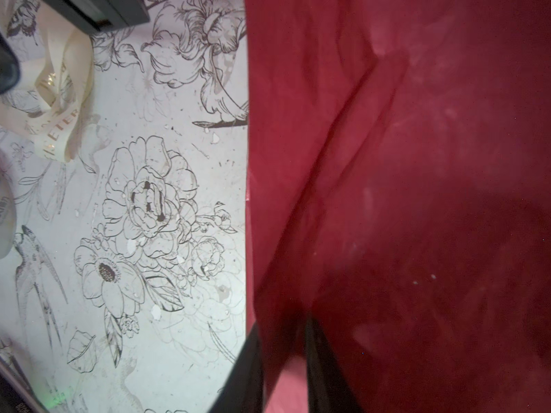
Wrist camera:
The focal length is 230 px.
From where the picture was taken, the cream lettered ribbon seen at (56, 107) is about 22.4 centimetres away.
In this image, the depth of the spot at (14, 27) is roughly 26.7 centimetres.
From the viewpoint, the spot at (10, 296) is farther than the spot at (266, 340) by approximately 19.8 centimetres.
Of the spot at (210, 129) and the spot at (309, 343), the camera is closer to the spot at (309, 343).
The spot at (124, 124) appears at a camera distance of 20.4 centimetres.
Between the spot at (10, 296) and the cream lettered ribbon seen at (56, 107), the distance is 23.5 centimetres.
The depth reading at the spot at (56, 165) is 24.7 centimetres.
